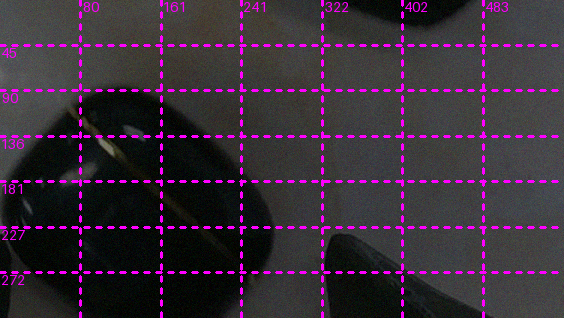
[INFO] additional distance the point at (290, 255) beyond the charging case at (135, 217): 3.3 cm
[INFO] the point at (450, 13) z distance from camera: 13.6 cm
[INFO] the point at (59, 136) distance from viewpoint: 12.9 cm
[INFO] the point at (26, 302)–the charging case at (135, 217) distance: 4.0 cm
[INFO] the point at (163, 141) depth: 13.2 cm
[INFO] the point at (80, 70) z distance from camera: 14.8 cm
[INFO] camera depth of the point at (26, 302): 14.7 cm
